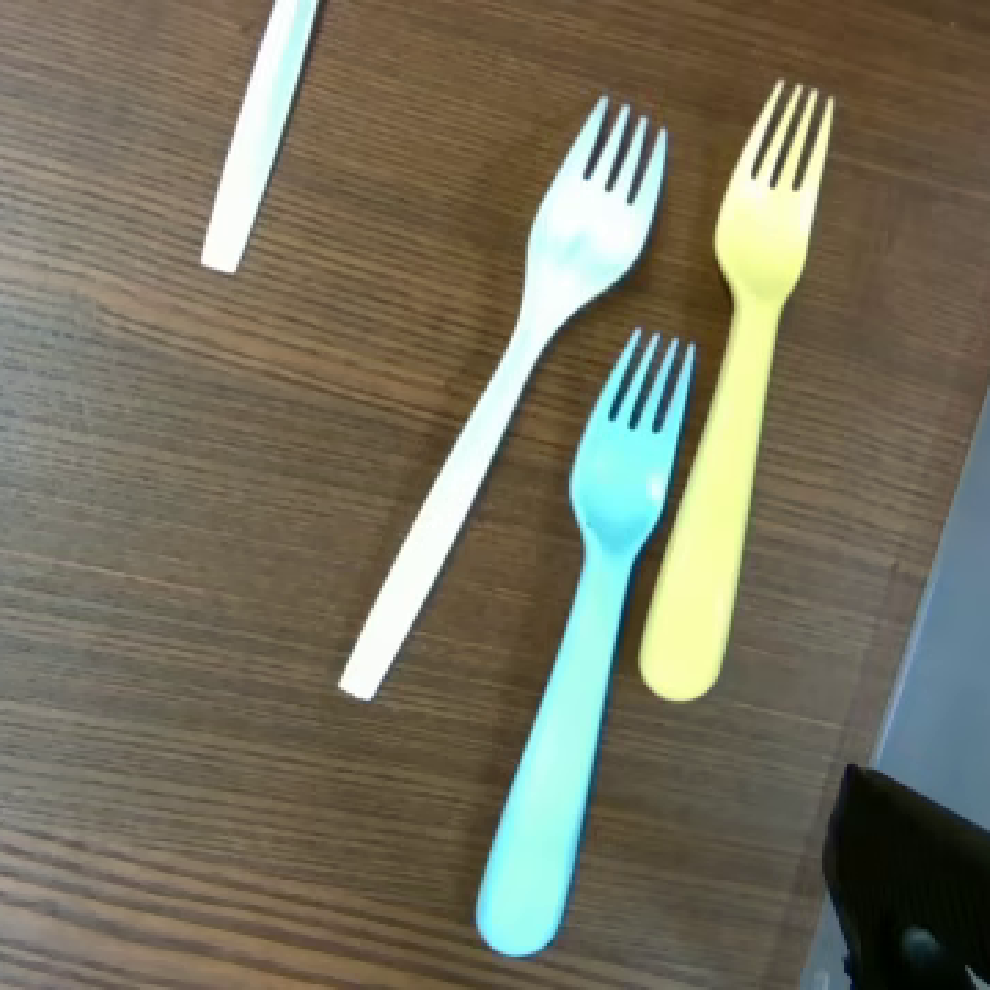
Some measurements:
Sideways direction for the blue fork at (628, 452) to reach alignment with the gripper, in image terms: left.
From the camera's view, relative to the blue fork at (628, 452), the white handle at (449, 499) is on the left.
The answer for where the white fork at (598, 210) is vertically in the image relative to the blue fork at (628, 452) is up.
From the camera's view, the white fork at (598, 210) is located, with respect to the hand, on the right.
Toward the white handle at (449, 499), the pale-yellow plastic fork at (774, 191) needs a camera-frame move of 8.6 cm left, 8.1 cm down and 0.8 cm back.
